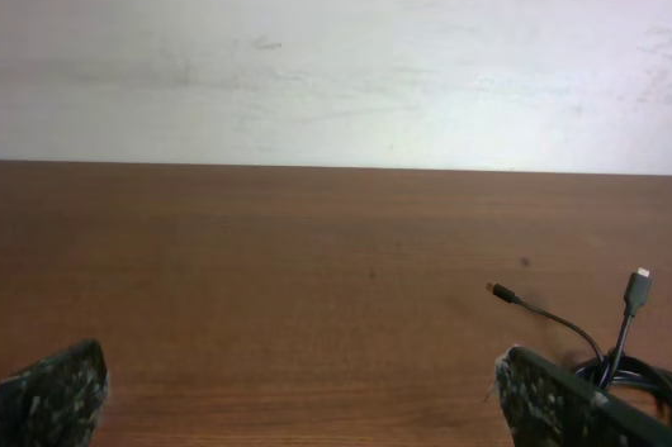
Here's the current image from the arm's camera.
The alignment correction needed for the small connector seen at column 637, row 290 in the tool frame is 0.239 meters to the right and 0.107 meters down.
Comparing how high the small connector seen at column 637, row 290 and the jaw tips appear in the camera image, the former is higher.
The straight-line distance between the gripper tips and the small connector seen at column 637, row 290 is 0.315 meters.
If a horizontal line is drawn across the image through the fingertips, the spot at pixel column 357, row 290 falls above it.
